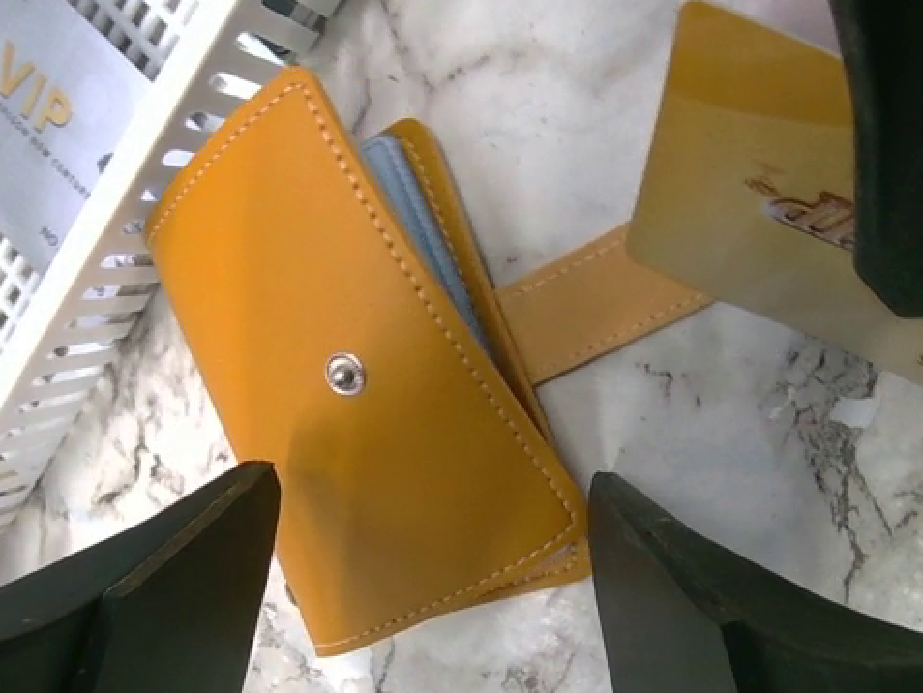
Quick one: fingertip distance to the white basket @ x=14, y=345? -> Roughly 3.8 inches
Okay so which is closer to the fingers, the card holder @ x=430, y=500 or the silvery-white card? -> The card holder
